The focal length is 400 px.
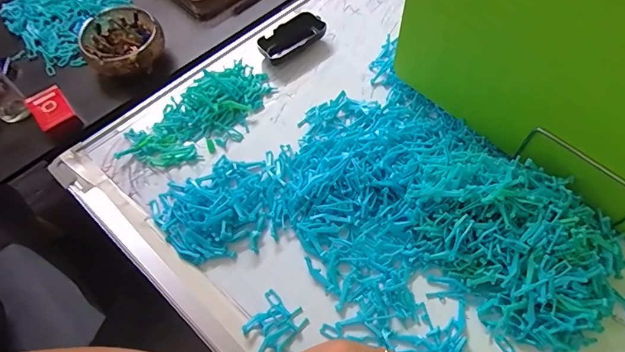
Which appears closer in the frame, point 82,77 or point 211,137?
point 211,137

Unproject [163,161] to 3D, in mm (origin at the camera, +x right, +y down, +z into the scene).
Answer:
(-196, -17, 558)

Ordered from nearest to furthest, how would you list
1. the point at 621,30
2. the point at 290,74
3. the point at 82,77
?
the point at 621,30
the point at 290,74
the point at 82,77

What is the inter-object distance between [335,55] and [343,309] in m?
0.393

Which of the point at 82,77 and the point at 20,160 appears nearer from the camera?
the point at 20,160

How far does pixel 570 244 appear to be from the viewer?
1.331ft

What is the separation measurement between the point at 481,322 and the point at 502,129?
0.954 feet

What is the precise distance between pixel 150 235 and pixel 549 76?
0.555 meters

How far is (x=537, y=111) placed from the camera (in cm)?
54.9

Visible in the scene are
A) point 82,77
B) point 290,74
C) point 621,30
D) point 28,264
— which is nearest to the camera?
point 621,30

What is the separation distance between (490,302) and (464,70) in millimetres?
306

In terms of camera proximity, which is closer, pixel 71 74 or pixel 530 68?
pixel 530 68

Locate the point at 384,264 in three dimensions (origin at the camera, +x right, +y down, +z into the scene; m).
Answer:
(0.086, 0.104, 0.461)

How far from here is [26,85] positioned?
0.824 m

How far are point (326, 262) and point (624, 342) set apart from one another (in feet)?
1.146

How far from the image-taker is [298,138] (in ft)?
1.849

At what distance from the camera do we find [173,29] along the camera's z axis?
0.855 meters

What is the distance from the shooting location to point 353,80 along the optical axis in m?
0.615

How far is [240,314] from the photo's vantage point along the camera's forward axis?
1.461 ft

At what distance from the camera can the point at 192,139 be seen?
0.576 m

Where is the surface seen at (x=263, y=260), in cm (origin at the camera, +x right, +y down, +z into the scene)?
(-5.7, 10.2, 47.9)

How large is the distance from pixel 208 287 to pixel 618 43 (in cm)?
58.7

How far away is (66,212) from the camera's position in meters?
1.043
